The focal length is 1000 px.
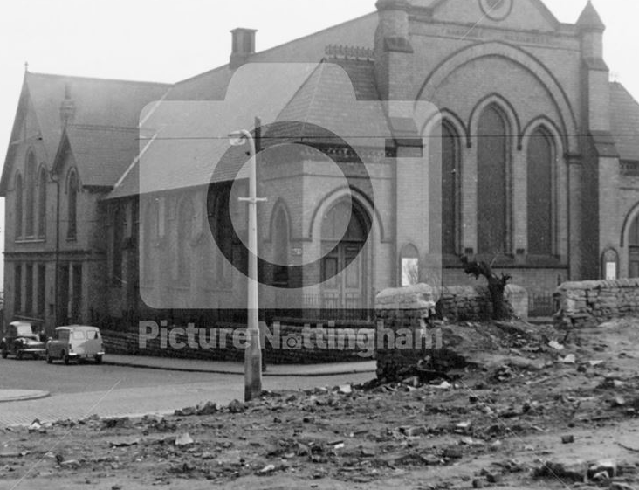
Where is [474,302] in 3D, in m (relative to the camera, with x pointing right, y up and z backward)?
(3.61, -1.34, -23.60)

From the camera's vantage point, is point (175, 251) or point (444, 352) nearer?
point (444, 352)

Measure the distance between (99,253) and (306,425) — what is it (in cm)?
3635

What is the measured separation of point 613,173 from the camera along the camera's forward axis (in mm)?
39019

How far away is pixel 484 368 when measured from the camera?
789 inches

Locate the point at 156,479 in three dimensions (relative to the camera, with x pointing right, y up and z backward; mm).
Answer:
(-1983, -2846, -12273)

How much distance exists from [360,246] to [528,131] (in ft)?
28.8

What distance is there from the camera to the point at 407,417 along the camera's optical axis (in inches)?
646

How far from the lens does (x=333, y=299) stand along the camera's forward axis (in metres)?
33.8

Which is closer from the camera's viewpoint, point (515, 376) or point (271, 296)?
point (515, 376)

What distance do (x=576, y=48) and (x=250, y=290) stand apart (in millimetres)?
21563

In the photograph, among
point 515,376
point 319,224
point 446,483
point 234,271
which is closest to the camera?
point 446,483

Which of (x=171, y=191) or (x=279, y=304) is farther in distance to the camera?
(x=171, y=191)

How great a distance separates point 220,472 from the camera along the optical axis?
1257 cm

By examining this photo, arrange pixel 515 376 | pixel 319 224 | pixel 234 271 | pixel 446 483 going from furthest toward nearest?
pixel 234 271 > pixel 319 224 > pixel 515 376 > pixel 446 483

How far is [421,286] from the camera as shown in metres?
23.3

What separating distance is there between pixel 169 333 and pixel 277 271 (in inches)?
393

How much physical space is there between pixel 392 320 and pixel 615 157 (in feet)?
64.6

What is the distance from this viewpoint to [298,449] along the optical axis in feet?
45.5

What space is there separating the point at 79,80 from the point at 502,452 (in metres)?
50.9

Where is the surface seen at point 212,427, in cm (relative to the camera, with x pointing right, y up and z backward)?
(-179, -304, -1682)

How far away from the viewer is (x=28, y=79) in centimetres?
5795

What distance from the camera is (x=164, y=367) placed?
36436 millimetres
